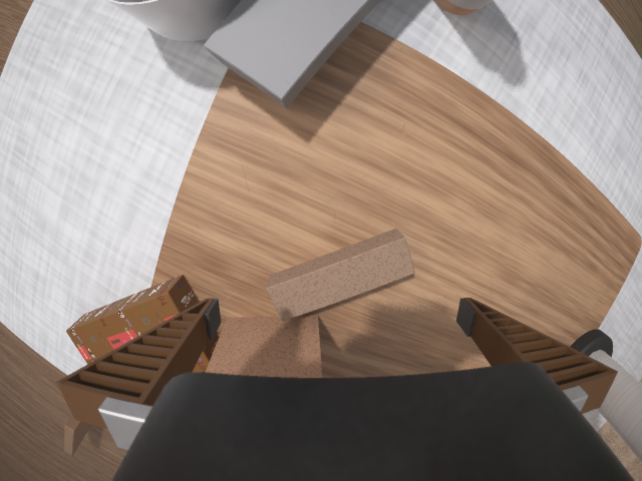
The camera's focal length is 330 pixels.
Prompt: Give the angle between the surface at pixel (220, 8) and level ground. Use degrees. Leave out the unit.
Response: 90

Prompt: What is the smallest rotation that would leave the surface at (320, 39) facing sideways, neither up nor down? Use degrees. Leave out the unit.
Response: 90

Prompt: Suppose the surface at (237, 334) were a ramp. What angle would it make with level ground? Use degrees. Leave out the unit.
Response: 90

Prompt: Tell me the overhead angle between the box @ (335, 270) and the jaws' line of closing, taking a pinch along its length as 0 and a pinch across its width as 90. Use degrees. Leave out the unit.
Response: 21

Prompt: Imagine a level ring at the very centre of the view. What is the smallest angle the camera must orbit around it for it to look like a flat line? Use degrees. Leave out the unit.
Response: 73

